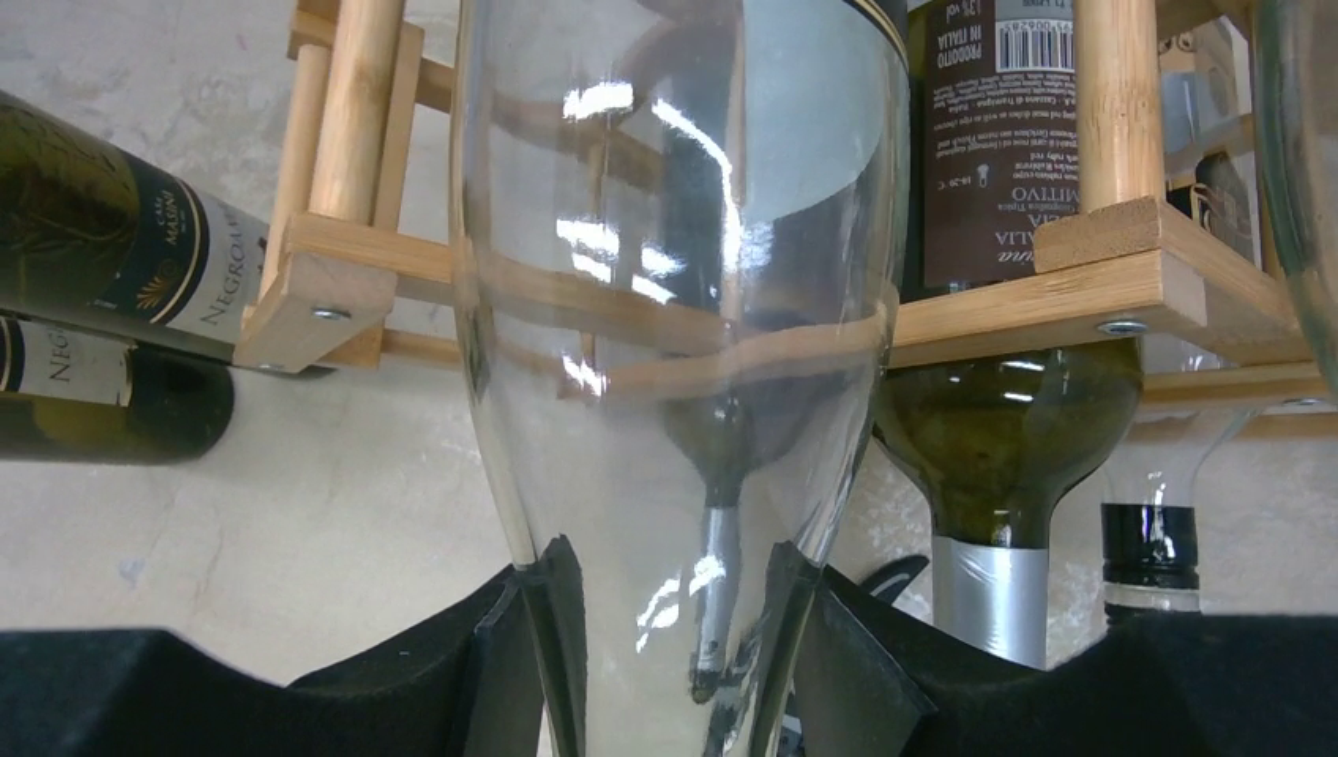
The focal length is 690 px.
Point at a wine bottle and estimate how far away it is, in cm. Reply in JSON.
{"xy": [131, 256], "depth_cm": 25.3}
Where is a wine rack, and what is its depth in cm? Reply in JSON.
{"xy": [1139, 275], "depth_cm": 10.9}
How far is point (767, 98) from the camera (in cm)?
10.6
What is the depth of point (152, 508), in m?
0.399
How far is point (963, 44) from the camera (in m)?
0.175
